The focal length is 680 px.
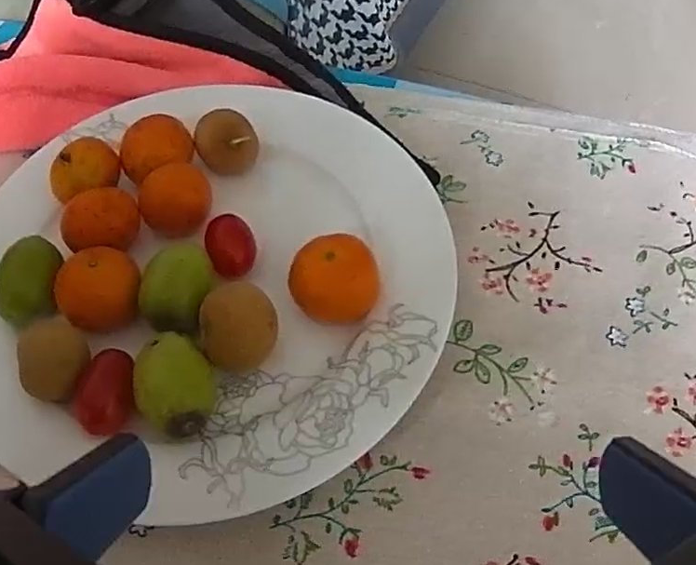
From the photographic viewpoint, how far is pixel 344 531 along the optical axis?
21.7 centimetres

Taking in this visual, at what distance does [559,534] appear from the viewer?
216 millimetres

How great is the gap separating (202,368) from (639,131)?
0.828ft

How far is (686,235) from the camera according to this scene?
0.955ft

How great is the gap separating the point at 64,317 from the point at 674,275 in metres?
0.250

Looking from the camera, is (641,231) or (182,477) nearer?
(182,477)

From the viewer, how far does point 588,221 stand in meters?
0.299

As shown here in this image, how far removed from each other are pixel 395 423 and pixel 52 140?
0.736 ft

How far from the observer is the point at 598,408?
244 mm

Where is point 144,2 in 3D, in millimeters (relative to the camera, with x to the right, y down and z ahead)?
(-105, -144, 326)

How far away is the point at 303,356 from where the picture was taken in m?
0.246

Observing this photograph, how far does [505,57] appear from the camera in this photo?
0.922 m

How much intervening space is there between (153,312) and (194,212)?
0.049m

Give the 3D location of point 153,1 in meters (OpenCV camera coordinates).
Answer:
(-0.101, -0.145, 0.329)

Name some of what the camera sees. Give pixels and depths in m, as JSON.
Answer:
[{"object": "white plate", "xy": [384, 175], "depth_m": 0.287}]

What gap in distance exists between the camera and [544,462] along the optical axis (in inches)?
9.14

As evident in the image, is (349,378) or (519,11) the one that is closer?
(349,378)

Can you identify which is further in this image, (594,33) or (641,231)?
(594,33)
